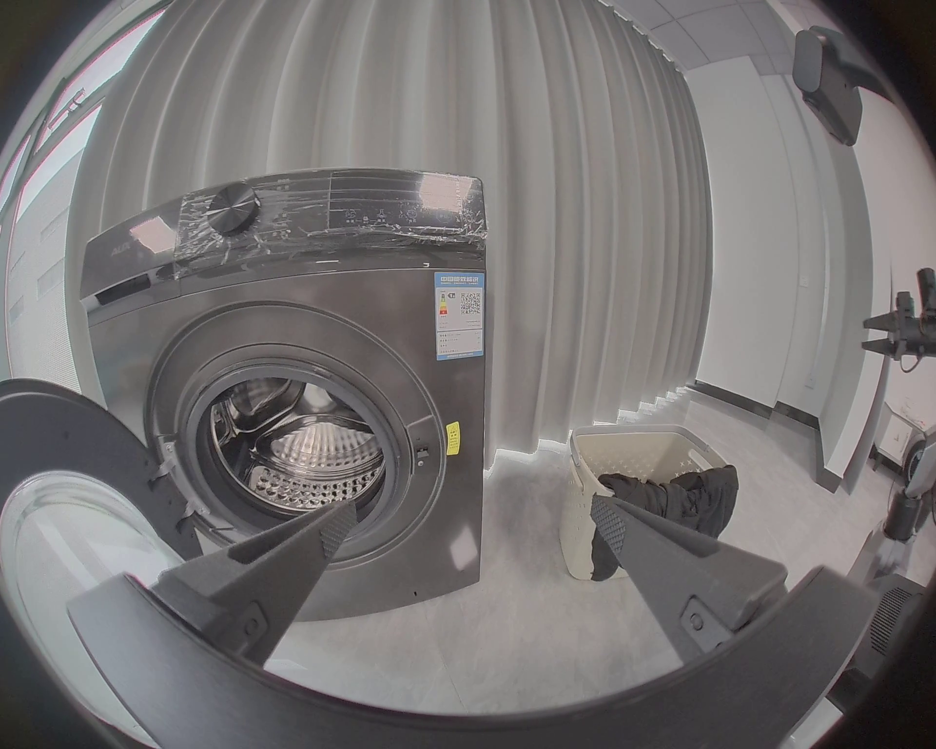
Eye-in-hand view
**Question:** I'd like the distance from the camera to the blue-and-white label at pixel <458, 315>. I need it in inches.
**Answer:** 12.3 in

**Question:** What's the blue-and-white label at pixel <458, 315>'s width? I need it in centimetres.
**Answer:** 6.2 cm

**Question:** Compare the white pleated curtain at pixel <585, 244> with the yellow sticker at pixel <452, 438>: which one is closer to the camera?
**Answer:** the yellow sticker

